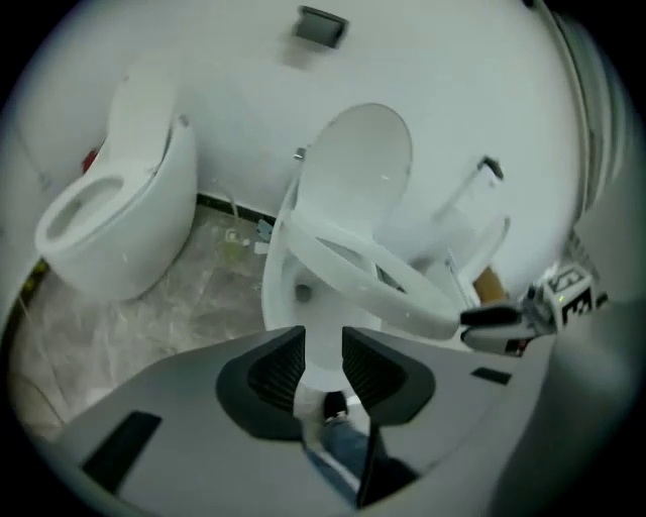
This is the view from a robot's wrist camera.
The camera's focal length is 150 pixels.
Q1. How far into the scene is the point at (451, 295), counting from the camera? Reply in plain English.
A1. Roughly 77.3cm.

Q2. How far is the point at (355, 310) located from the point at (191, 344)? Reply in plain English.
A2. Estimated: 61.0cm.

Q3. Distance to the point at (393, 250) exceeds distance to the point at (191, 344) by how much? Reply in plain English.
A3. The point at (393, 250) is farther by 70.9cm.

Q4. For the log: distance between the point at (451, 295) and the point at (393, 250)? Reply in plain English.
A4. The distance is about 52.2cm.

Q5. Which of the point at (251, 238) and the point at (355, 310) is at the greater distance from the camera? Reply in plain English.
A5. It would be the point at (251, 238).

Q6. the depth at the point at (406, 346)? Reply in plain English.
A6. Looks like 7.1cm.

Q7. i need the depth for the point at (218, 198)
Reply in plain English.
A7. Close to 79.3cm.

